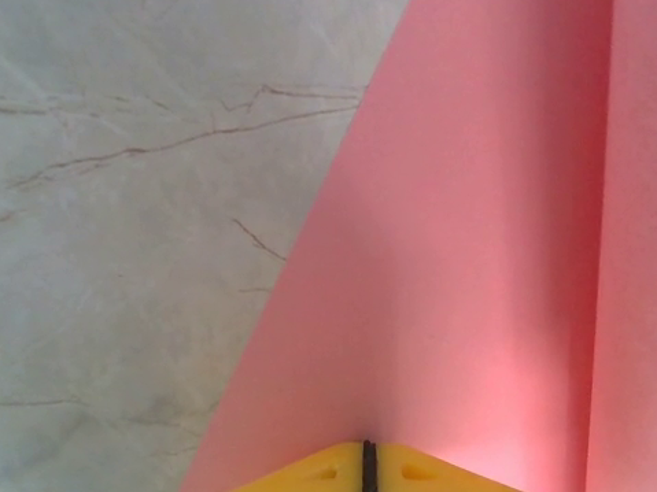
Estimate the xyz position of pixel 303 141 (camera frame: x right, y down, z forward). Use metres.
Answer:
(-0.003, -0.013, 0.070)

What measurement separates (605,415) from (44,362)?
0.097 m

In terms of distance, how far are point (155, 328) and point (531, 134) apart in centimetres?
5.9

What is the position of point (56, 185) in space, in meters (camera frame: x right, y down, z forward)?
(-0.032, -0.007, 0.065)

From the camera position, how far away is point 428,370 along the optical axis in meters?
0.087

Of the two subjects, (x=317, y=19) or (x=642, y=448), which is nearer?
(x=317, y=19)

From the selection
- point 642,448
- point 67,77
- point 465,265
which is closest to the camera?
point 67,77

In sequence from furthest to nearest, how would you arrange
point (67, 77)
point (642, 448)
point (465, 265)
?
point (642, 448) > point (465, 265) > point (67, 77)

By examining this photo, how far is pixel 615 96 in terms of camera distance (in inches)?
3.09

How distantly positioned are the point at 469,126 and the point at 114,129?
45 millimetres

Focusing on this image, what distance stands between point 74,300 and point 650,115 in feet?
0.287

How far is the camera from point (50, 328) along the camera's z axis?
7.1 centimetres

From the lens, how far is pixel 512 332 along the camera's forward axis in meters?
0.088

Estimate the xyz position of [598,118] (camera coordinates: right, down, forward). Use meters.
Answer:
(0.041, -0.019, 0.079)

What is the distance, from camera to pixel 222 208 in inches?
2.79

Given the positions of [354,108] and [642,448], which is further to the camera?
[642,448]

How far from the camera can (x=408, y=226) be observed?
7.7cm

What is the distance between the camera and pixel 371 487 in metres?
0.071

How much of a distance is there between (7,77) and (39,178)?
1.1cm

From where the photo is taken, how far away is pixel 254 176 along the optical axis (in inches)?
2.77

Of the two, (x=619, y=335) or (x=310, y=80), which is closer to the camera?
(x=310, y=80)

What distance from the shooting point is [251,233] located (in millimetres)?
73

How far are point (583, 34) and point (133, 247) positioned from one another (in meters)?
0.067
